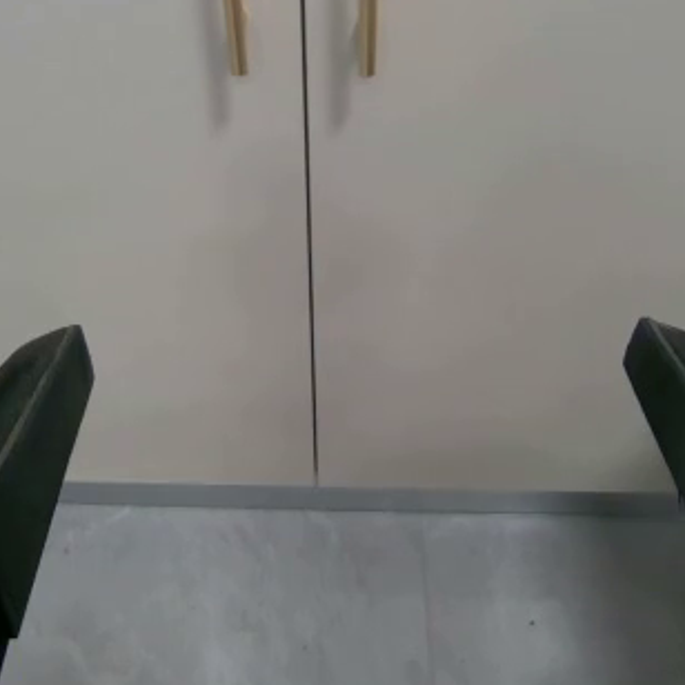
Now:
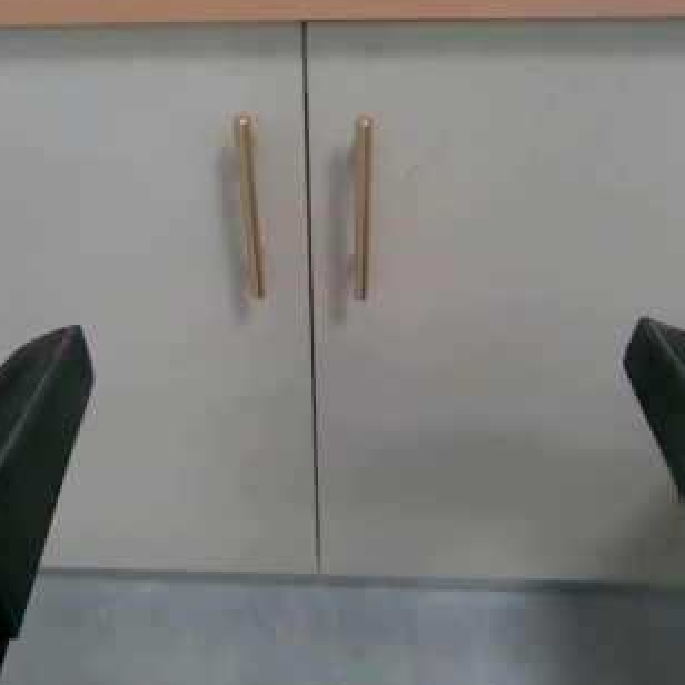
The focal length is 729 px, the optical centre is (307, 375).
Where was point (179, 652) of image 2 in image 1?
[157, 581]
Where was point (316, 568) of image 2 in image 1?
[313, 479]
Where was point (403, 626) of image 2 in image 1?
[412, 553]
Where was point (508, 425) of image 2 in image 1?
[541, 277]
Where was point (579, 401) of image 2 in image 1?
[628, 241]
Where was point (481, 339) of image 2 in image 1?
[513, 148]
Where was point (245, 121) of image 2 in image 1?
out of view
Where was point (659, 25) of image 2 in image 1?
out of view
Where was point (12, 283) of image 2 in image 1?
out of view
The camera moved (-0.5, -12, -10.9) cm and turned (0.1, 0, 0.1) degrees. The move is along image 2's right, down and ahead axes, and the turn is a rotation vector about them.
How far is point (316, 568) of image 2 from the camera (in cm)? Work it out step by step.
Same point in image 1: (313, 479)
Lens distortion: small
Corrected for the turn = (313, 479) rotated by (-0.1, 0, -0.1) degrees = (313, 480)
Disparity in y = 480 - 568 = -88 px
Pixels from centre = 480 - 375 = 105 px
Depth = (focal length · move down - pixels from centre · move ahead) / disparity = (729 · (-12) - 105 · (-10.9)) / (-88) = (-8748 - (-1144.5)) / (-88) = -7603.5 / (-88) = 86.4 cm
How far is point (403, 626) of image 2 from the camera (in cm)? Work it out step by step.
Same point in image 1: (412, 553)
Lens distortion: small
Corrected for the turn = (412, 553) rotated by (-0.1, 0, -0.1) degrees = (412, 554)
Disparity in y = 554 - 626 = -72 px
Pixels from centre = 554 - 375 = 179 px
Depth = (focal length · move down - pixels from centre · move ahead) / disparity = (729 · (-12) - 179 · (-10.9)) / (-72) = (-8748 - (-1951.1)) / (-72) = -6796.9 / (-72) = 94.4 cm
